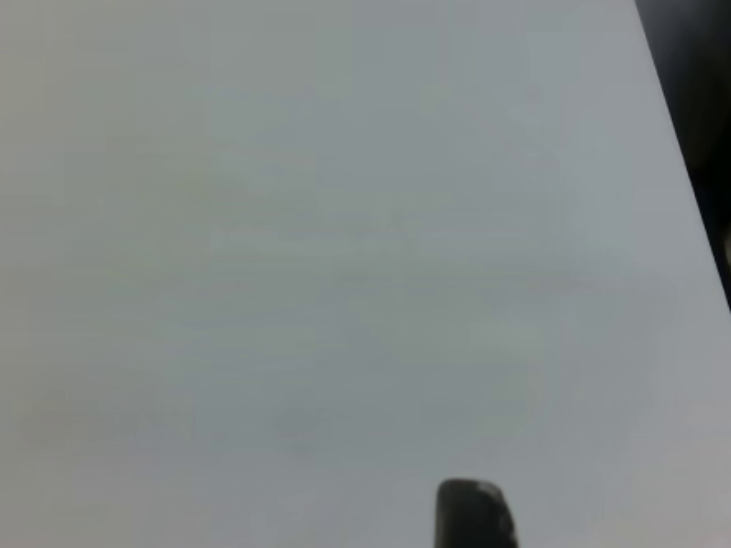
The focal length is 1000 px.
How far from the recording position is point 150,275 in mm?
540

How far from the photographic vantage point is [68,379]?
1.650ft

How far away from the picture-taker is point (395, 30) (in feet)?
2.148

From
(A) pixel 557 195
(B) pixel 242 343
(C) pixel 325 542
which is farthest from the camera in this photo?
(A) pixel 557 195

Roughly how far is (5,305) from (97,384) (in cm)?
7.0

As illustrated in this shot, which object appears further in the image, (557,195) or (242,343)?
(557,195)

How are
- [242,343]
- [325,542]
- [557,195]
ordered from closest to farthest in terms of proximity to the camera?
[325,542] → [242,343] → [557,195]

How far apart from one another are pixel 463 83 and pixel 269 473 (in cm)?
28.4

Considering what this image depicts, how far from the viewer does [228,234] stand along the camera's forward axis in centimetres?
55.9

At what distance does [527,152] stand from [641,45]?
0.122 meters

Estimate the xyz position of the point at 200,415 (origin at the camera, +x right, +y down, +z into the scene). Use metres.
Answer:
(-0.083, 0.071, 0.499)

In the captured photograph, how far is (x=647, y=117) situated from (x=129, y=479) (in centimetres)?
37.8

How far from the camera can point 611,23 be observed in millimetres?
671

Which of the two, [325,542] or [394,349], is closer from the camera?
[325,542]

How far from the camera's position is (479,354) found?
531 millimetres

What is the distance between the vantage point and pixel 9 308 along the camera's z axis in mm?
522

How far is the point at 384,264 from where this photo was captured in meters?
0.556

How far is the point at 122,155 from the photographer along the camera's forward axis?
582mm

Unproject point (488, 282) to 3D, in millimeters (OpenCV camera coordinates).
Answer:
(67, 5, 556)

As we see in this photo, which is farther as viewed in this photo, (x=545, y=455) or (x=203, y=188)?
(x=203, y=188)

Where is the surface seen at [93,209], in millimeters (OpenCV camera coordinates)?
(-154, -36, 560)

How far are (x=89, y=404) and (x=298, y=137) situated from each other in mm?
205

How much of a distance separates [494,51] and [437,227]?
0.146 m
